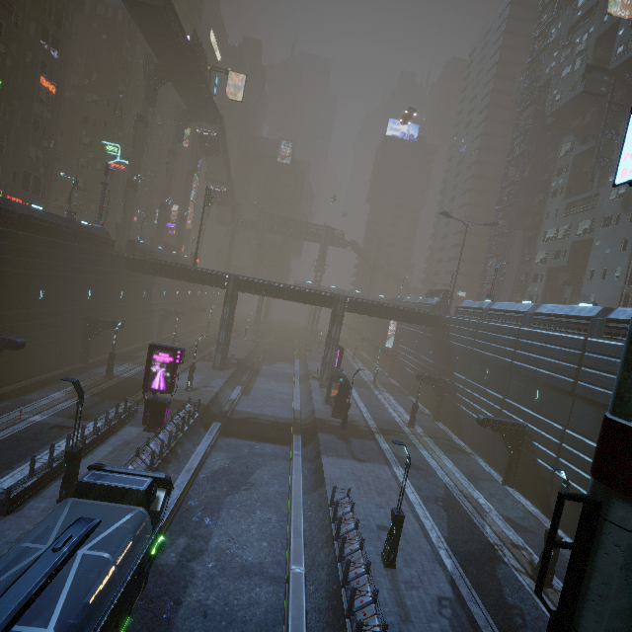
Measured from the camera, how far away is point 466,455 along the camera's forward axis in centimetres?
2791

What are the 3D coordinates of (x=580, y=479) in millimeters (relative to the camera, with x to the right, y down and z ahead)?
(15674, 9697, 18750)

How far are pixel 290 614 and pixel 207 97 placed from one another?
60.8 m

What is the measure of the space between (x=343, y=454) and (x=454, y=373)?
17400 millimetres

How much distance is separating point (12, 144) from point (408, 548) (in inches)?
1935

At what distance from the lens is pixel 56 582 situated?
27.5 feet

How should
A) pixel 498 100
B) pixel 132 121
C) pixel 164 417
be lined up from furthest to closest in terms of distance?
pixel 498 100 > pixel 132 121 > pixel 164 417

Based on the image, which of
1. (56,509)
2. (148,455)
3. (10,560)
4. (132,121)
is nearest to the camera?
(10,560)

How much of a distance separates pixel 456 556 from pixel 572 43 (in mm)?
61100

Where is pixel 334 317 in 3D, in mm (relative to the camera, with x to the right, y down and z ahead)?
(2282, 185, 39469)

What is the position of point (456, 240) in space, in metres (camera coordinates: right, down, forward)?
(31.28, -16.79, 70.25)

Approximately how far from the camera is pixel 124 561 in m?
9.31

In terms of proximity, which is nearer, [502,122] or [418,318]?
[418,318]

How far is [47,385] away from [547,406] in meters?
38.6

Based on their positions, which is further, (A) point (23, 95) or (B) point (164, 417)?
(A) point (23, 95)

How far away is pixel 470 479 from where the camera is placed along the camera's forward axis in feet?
77.9

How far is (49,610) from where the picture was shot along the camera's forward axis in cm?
769

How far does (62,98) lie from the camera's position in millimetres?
37938

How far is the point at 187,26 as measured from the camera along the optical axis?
63969 mm

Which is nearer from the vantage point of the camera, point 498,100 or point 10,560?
point 10,560

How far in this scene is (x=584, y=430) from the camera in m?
19.3

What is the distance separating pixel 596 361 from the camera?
19.0 metres

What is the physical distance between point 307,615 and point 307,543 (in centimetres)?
357
